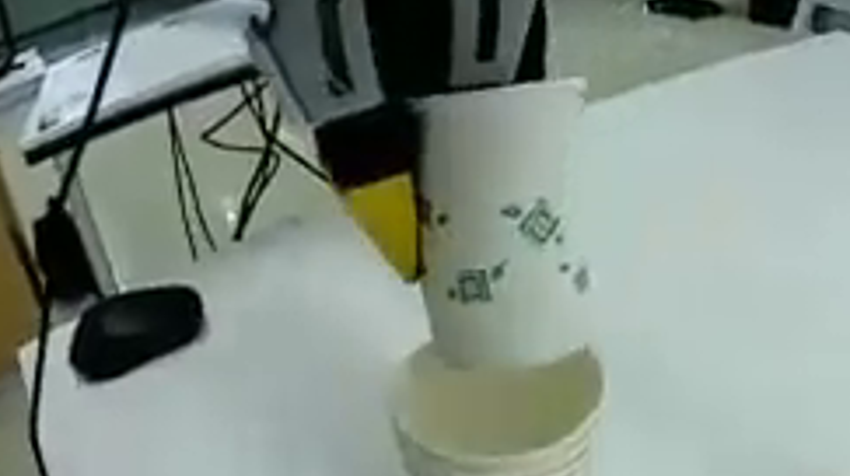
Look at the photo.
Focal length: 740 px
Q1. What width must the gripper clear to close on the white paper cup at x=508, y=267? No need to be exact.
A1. about 4 centimeters

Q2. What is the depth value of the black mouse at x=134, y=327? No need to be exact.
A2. about 45 centimeters

